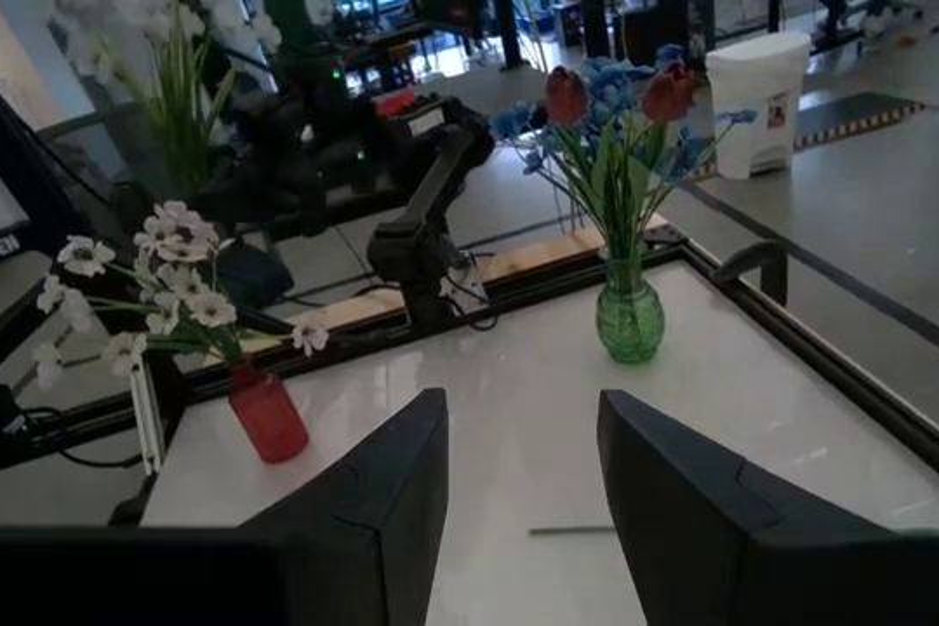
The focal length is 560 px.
Looking from the camera, where would a wedge on the small red vase seen at (x=263, y=402) stop it from drifting sideways into the green vase seen at (x=630, y=306), left or right?

right

Suppose a haze effect is added that grows stronger toward the bottom of the picture; which of the green vase seen at (x=630, y=306) or the small red vase seen at (x=263, y=402) looks hazier?

the small red vase

Would nudging the camera leftward bring the small red vase seen at (x=263, y=402) closer to the middle of the view?

yes

